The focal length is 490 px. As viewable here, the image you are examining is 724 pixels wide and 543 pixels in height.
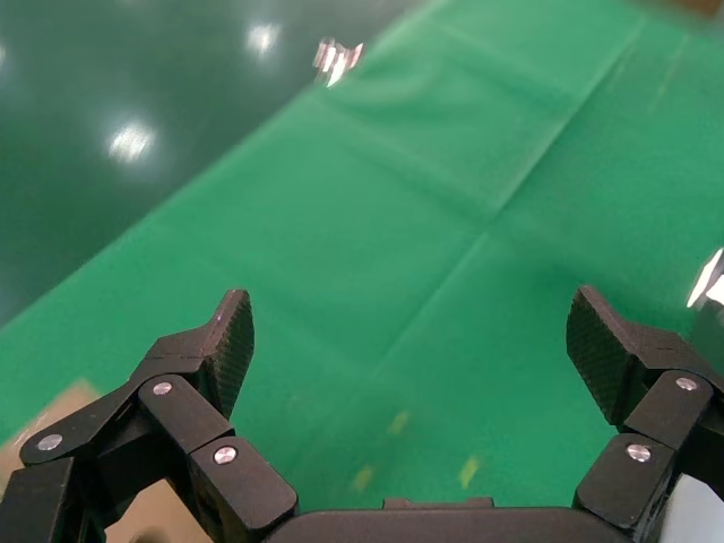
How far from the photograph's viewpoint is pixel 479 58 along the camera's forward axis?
30.69 inches

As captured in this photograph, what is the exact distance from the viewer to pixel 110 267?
536 millimetres

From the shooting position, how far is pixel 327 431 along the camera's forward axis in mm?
478

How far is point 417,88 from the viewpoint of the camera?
73.0cm

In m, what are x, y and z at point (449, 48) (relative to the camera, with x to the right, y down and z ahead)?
(0.141, -0.357, 0.783)

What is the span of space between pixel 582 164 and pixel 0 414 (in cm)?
74.4

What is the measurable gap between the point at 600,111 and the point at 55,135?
76.1 cm

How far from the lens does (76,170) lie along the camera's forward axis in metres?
0.590

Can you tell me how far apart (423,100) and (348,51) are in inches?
5.50

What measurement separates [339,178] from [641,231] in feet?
1.342

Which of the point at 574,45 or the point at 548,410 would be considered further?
the point at 574,45

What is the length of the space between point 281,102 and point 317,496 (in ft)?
1.642

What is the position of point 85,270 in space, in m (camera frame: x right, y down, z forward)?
(-0.294, 0.000, 0.531)

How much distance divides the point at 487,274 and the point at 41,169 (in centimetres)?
53.8

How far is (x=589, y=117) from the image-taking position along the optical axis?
74.4 cm

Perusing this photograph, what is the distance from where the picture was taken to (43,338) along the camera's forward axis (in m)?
0.493

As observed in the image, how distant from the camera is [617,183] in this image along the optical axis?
26.91 inches

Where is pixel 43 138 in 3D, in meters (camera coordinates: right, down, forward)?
(-0.384, -0.161, 0.605)

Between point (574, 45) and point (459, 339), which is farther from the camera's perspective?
point (574, 45)

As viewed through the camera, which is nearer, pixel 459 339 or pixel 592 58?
pixel 459 339

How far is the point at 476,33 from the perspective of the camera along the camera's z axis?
2.660 feet
